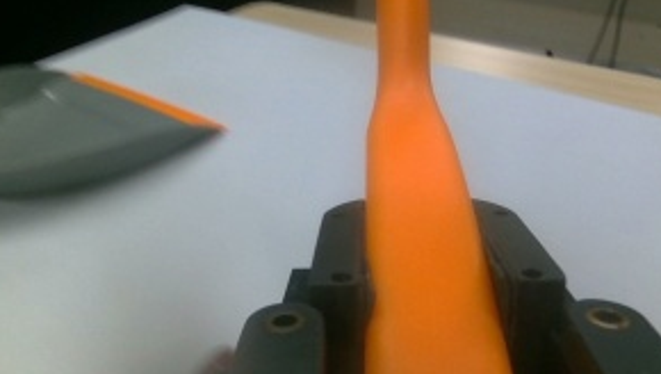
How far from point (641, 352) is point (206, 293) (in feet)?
0.622

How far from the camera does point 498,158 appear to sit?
277mm

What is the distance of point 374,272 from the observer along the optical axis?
0.276ft

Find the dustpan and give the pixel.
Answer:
(37,147)

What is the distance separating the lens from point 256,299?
21.4 cm

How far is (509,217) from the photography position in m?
0.097

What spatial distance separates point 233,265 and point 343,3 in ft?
3.821

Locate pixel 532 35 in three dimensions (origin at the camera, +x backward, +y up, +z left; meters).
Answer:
(-1.343, 0.418, -0.557)

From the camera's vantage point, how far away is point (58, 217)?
0.280 m

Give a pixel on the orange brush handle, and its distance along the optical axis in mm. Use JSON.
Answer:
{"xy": [425, 283], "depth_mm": 80}

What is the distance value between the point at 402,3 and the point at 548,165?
0.186m

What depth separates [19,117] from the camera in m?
0.376

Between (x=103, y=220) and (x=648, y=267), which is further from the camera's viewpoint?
(x=103, y=220)

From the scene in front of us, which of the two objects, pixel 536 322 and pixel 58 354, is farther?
pixel 58 354

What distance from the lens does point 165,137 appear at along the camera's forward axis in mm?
306

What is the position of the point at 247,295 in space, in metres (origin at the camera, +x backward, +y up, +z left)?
(-0.217, -0.047, 0.036)

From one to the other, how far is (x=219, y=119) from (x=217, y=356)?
7.72 inches

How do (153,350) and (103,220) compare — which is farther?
(103,220)

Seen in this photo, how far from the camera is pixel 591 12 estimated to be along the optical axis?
122.1 centimetres
